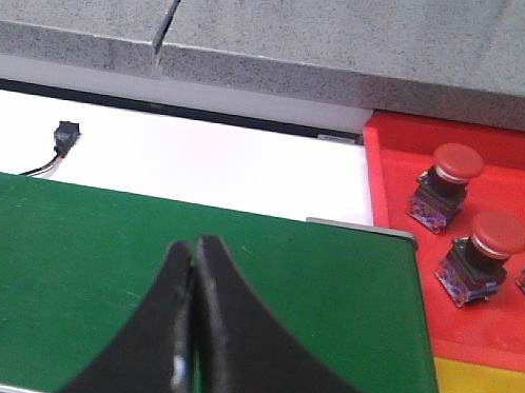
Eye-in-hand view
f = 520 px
### How far sideways must you move the gripper to be aligned with the red tray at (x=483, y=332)?
a: 21.3 centimeters right
b: 21.3 centimeters left
a

### Determine how far the end effector tips are from the small black plug.
a: 20.1 centimeters
b: 41.8 centimeters
b

### How far is the red button at (x=458, y=160) from my fingertips?
a: 36.7 centimeters
b: 69.3 centimeters
c: 247.2 centimeters
d: 130.9 centimeters
a

### How far must the jaws travel forward to reach the level of the red tray?
a: 48.4 centimeters
b: 21.8 centimeters
c: 32.5 centimeters
d: 72.0 centimeters
b

